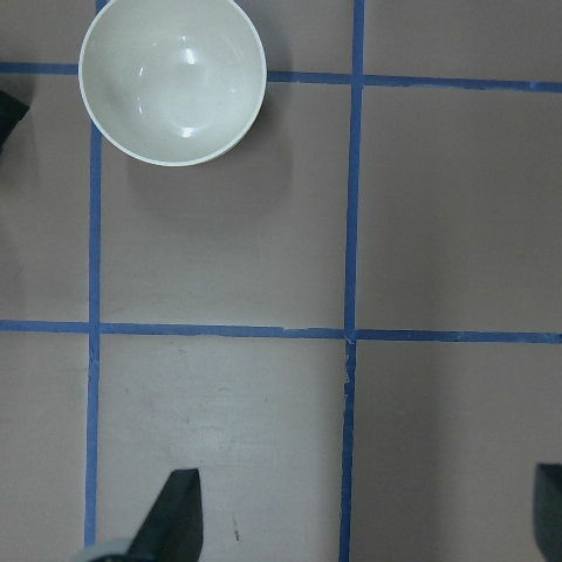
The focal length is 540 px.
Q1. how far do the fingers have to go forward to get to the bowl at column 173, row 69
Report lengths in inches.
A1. Looks like 14 in.

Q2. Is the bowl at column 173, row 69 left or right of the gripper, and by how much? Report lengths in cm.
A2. Approximately 15 cm left.

